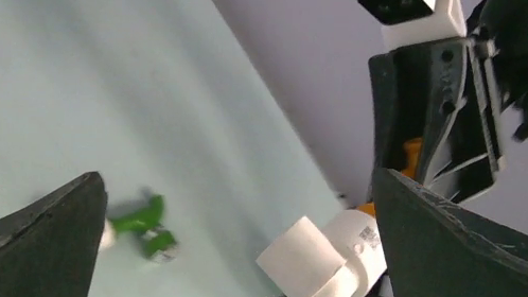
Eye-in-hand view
If the arm slides the green faucet near (145,226) to the right in the image, does that move it away from or toward the elbow near (327,262)?
toward
Were the green faucet near (145,226) exchanged with an item placed at the very middle of the picture, in which direction, left or right, would the item be carried?
left
If you moved straight from the lens to each object at the same pace, which trip, to the green faucet near (145,226) or the elbow near (327,262), would be quicker?
the elbow
